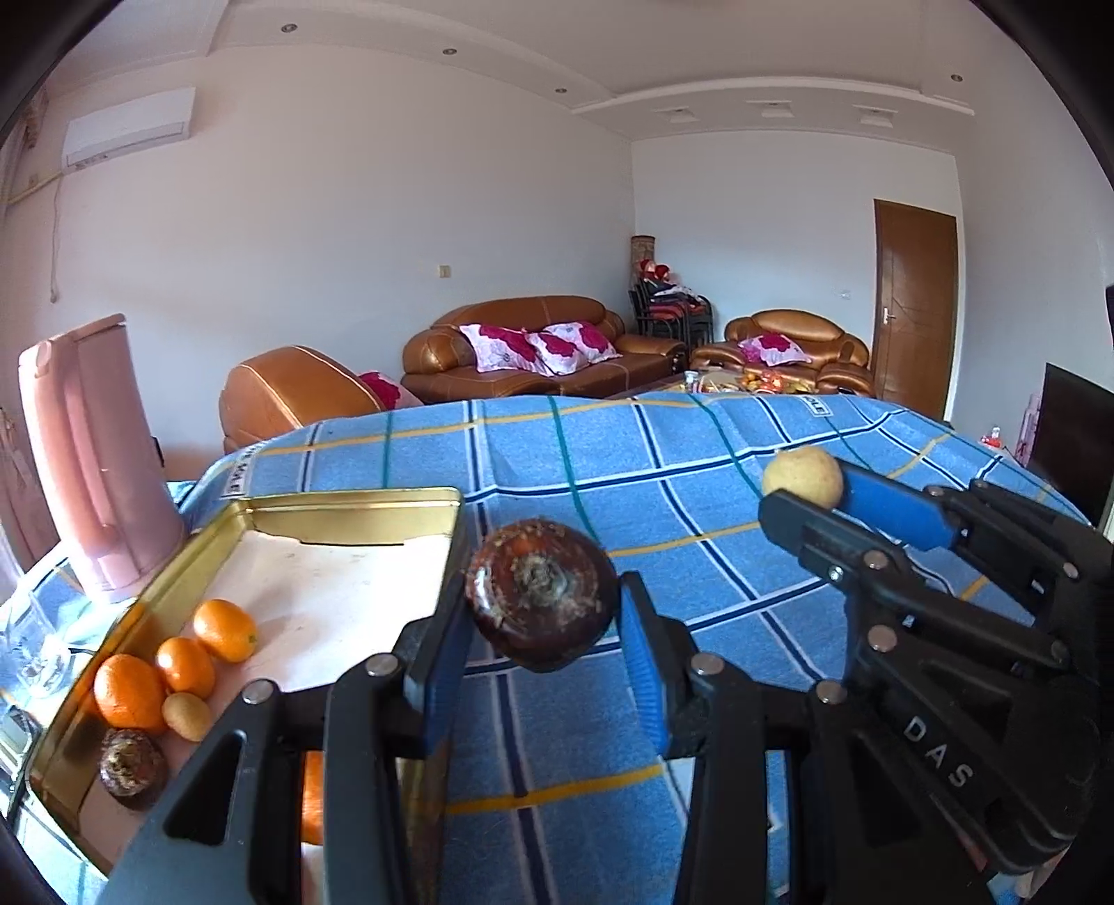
Could you tell me how far apart the dark brown fruit at x=543, y=589 and the blue checked cloth at x=562, y=803 really are, in meters? Round it. About 0.10 metres.
Work out whether the blue checked cloth or the dark brown fruit at x=543, y=589 is the more distant one. The blue checked cloth is further.
Would the dark brown fruit at x=543, y=589 go between two walls 0.06 metres apart? Yep.
